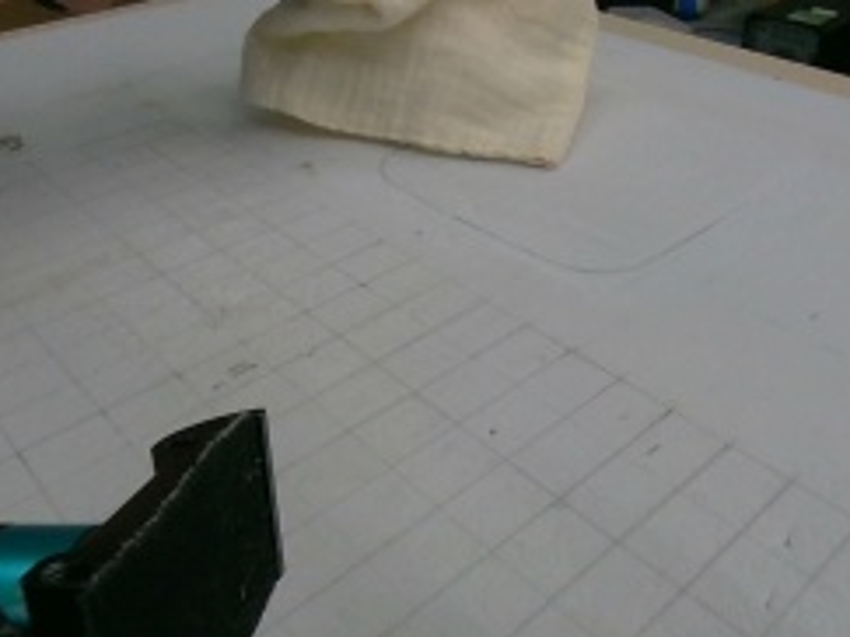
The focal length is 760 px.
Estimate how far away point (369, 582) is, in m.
0.176
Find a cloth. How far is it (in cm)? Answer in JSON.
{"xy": [435, 61], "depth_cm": 34.5}
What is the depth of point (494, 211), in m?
0.306
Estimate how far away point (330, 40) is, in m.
0.354
